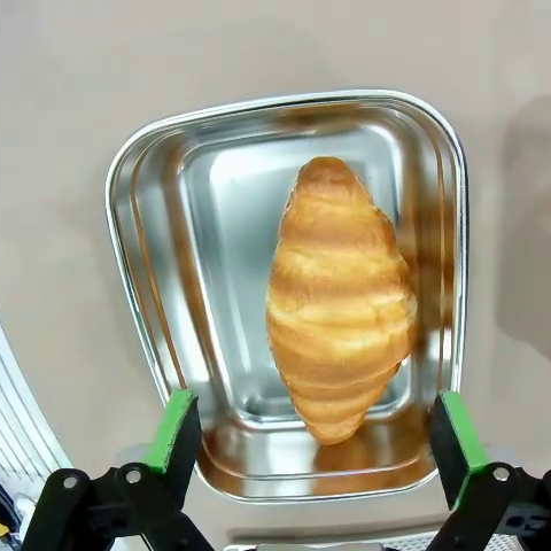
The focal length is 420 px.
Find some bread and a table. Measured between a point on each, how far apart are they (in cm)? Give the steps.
Bread: at (339, 299), depth: about 16.4 cm
Table: at (39, 103), depth: about 17.3 cm
Offset in the image plane: about 18.7 cm
Depth offset = 17.3 - 16.4 = 0.9 cm
Total distance = sqrt(offset in the image plane^2 + depth offset^2) = sqrt(18.7^2 + 0.9^2) = 18.7 cm
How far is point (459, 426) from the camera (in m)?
0.108
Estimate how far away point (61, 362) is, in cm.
23.4
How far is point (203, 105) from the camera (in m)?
0.176
